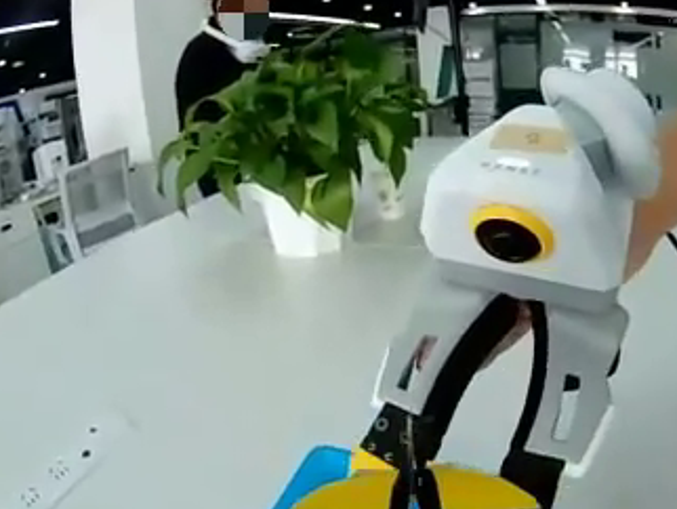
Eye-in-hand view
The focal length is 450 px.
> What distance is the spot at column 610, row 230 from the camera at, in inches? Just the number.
4.8
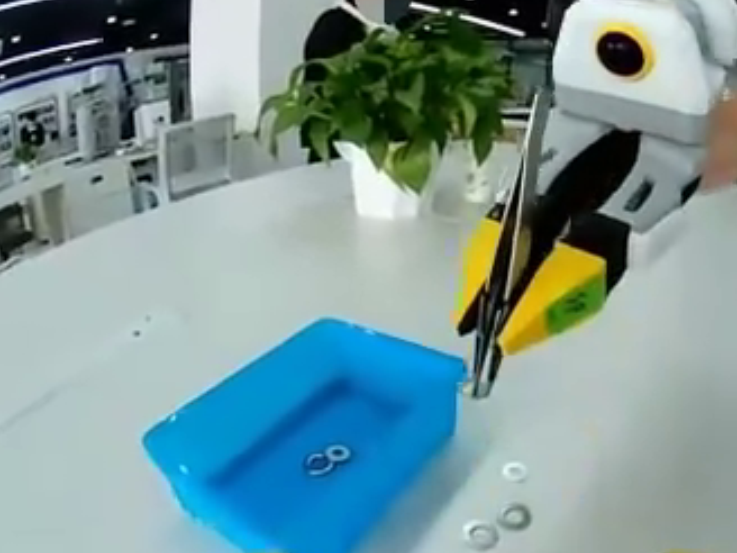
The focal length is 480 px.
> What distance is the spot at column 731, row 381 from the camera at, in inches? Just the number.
12.3
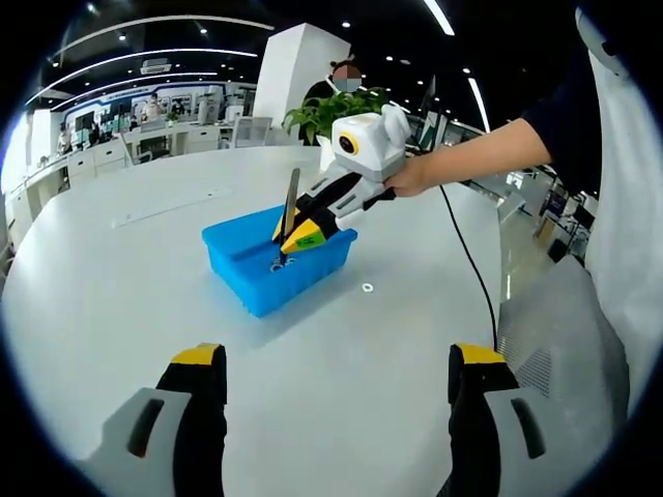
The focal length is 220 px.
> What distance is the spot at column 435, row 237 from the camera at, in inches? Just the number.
18.4
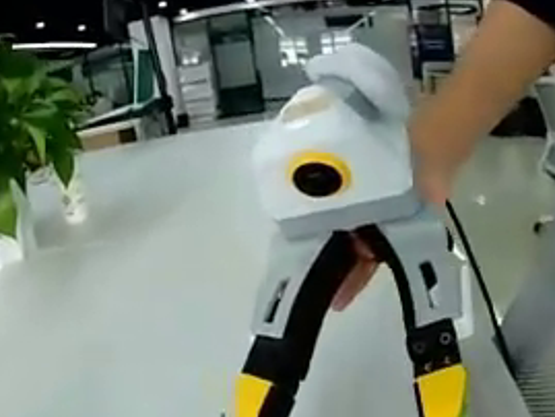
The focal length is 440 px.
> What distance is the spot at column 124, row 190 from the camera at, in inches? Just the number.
35.9
